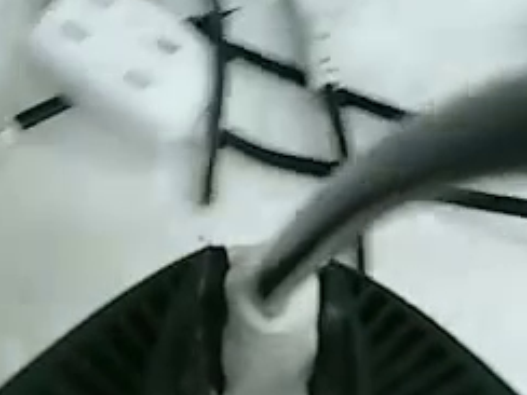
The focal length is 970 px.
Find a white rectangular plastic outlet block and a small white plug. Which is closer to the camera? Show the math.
White rectangular plastic outlet block: pixel (126, 59), depth ≈ 25.0 cm
Small white plug: pixel (268, 339), depth ≈ 11.9 cm
Depths: 11.9 < 25.0
Closer: small white plug
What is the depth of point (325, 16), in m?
0.277
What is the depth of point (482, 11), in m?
0.292
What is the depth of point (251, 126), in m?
0.270
